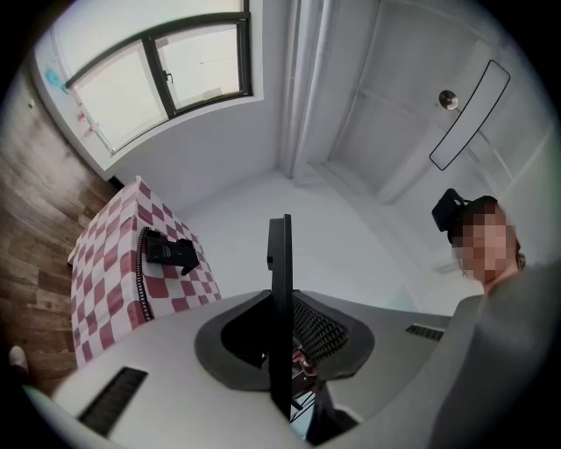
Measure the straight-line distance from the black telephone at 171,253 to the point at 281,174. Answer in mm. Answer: 2059 mm
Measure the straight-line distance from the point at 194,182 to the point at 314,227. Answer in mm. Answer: 1697 mm
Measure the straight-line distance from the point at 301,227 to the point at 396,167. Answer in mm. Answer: 1987 mm
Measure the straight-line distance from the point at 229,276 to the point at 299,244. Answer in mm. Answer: 882 mm
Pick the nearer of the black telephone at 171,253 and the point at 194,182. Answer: The black telephone at 171,253 is closest.
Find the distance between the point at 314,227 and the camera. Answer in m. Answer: Roughly 1.683 m.
